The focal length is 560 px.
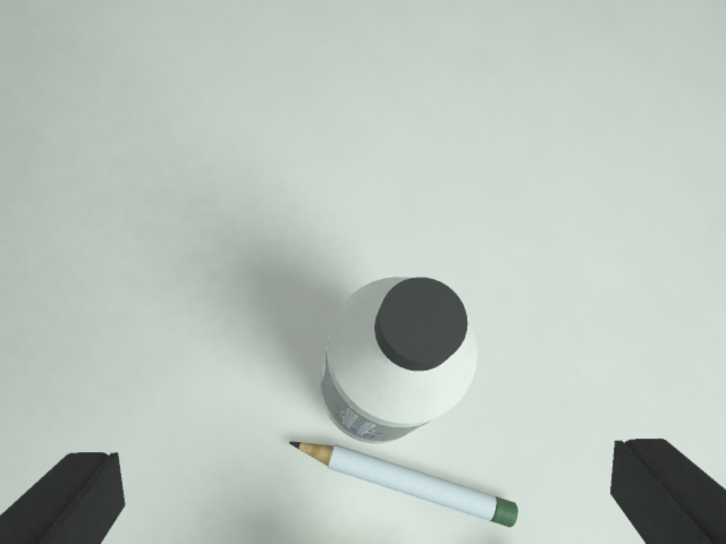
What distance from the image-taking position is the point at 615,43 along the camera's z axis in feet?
1.364

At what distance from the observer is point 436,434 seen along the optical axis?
0.296 m

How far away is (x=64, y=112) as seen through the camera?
34.3 cm

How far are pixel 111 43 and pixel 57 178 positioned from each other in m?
0.103

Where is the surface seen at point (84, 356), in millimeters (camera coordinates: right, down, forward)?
(-144, 44, 291)

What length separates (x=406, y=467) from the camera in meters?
0.281

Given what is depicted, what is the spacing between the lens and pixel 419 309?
189 mm

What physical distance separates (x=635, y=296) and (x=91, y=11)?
1.290ft

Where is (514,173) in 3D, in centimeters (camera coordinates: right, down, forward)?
(9.7, -6.3, 36.3)

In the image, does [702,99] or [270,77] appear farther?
[702,99]

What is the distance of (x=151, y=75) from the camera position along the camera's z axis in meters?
0.360

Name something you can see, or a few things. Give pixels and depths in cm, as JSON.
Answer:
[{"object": "marker", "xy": [413, 482], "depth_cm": 27.5}, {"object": "bottle", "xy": [396, 358], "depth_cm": 18.9}]

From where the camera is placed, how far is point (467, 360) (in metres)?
0.216

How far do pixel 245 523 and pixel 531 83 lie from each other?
33.0cm

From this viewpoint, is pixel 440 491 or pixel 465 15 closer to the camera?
pixel 440 491

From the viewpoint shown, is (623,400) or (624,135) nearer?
(623,400)

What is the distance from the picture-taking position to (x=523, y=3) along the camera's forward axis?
1.379 ft

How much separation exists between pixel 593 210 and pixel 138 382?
0.944ft
